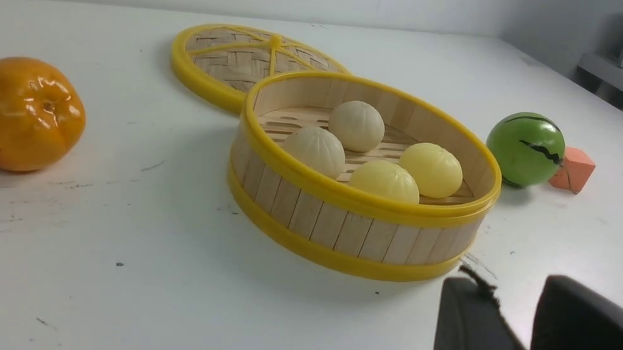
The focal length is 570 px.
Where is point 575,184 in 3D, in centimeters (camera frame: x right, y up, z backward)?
(29.5, -1.1, -65.8)

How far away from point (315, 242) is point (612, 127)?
685 millimetres

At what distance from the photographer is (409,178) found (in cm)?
45.4

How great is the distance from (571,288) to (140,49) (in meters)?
0.614

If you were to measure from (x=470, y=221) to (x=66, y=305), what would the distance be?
0.286m

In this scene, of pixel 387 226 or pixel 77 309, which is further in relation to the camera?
pixel 387 226

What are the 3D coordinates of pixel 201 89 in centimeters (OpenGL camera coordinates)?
(-11.3, 8.8, -58.5)

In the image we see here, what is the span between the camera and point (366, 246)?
41.4 centimetres

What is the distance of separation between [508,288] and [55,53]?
485mm

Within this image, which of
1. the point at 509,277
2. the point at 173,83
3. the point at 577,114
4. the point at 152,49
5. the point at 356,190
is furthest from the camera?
the point at 577,114

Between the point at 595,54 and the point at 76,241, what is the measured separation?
134.0 cm

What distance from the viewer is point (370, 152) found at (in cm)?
54.3

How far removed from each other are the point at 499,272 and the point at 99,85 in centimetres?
40.4

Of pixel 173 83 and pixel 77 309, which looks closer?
pixel 77 309

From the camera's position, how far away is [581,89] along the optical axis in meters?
1.046

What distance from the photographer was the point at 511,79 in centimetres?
97.9

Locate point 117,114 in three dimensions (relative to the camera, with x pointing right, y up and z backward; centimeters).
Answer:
(-17.6, 5.5, -51.5)

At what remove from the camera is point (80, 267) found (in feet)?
1.156

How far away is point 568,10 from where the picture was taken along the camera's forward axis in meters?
1.252

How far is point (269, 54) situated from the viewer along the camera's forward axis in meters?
0.652

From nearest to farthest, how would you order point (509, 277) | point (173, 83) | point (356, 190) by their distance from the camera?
point (356, 190), point (509, 277), point (173, 83)

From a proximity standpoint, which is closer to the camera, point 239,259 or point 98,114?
point 239,259

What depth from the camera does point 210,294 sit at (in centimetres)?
36.6
